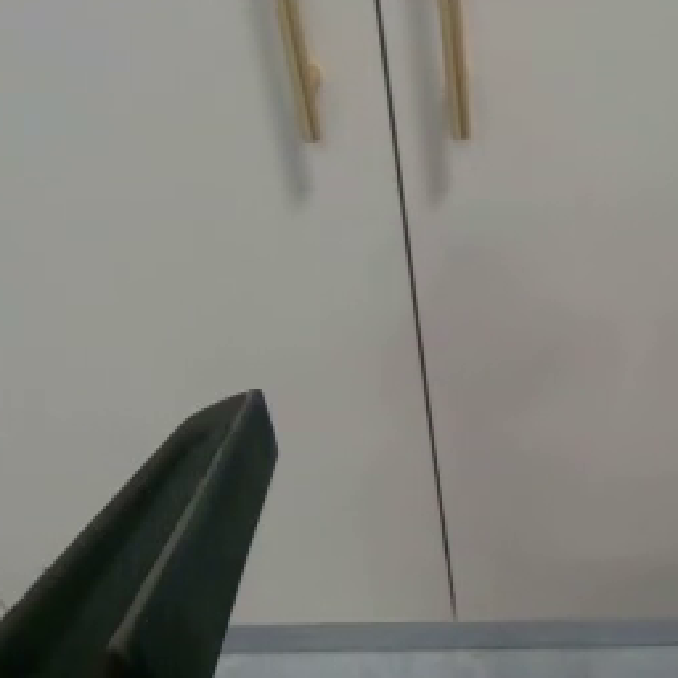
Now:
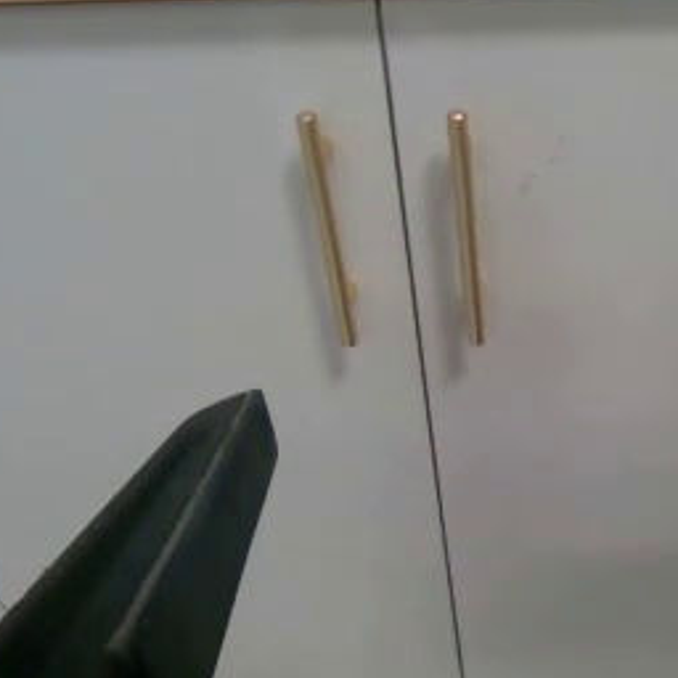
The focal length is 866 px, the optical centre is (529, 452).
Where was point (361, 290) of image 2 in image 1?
[327, 80]
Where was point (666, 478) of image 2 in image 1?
[677, 332]
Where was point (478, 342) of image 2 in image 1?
[463, 141]
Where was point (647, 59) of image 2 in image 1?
out of view
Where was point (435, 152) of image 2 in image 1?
out of view
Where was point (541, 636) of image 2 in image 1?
[537, 536]
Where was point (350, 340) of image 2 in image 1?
[313, 134]
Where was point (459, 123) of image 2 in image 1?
out of view
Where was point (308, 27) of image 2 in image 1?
out of view
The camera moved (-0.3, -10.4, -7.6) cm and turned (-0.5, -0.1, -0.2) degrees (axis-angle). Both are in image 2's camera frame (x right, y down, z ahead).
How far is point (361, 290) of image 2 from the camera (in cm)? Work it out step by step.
Match in image 1: (327, 80)
Lens distortion: small
With the camera's turn undone = (327, 80) rotated by (0.5, 0.1, 0.2) degrees = (329, 70)
Disparity in y = 70 - 290 = -220 px
Pixels from centre = 70 - 452 = -382 px
Depth = (focal length * move down - pixels from centre * move ahead) / disparity = (866 * (-10.4) - (-382) * (-7.6)) / (-220) = (-9006.4 - 2903.2) / (-220) = -11909.6 / (-220) = 54.1 cm
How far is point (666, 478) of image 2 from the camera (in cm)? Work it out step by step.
Match in image 1: (677, 332)
Lens distortion: small
With the camera's turn undone = (677, 332) rotated by (0.5, 0.1, 0.2) degrees = (679, 325)
Disparity in y = 325 - 478 = -153 px
Pixels from centre = 325 - 452 = -127 px
Depth = (focal length * move down - pixels from centre * move ahead) / disparity = (866 * (-10.4) - (-127) * (-7.6)) / (-153) = (-9006.4 - 965.2) / (-153) = -9971.6 / (-153) = 65.2 cm
